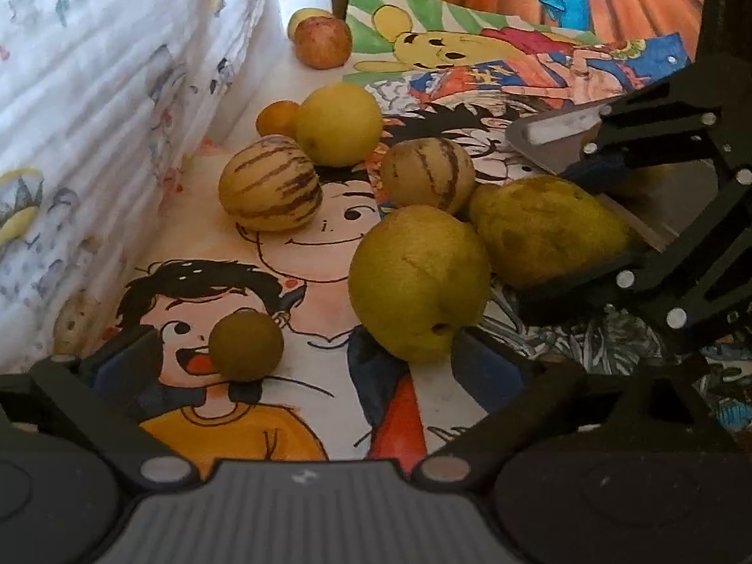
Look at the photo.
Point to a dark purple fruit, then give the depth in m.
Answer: not in frame
Can you see a white printed cloth? Return a boolean.
Answer: true
Estimate the distance between the camera and the lemon at x=339, y=123.
Answer: approximately 0.292 m
From this photo, how wide is the reddish apple at x=320, y=41?
Answer: approximately 0.065 m
Is a small brown fruit visible? Return a boolean.
Answer: true
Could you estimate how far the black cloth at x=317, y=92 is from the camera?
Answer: not in view
